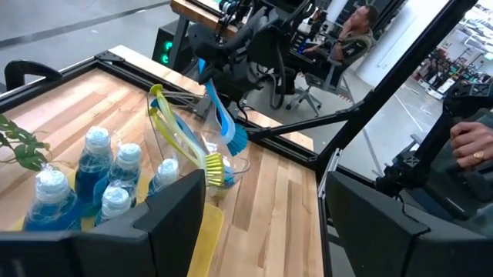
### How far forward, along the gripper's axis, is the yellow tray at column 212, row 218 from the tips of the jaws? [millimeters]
Around 288 mm forward.

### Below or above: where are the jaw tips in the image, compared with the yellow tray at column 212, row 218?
In the image, the jaw tips are above the yellow tray at column 212, row 218.

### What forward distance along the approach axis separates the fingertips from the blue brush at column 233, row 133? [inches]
Approx. 13.3 in.

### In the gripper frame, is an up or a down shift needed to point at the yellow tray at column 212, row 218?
It's down.

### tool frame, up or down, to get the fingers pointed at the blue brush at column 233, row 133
It's down in the gripper's frame.

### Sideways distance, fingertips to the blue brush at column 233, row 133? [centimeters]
Close to 3.8 cm to the left.

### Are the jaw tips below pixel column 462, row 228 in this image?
No.

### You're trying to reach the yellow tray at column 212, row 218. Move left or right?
The yellow tray at column 212, row 218? left.

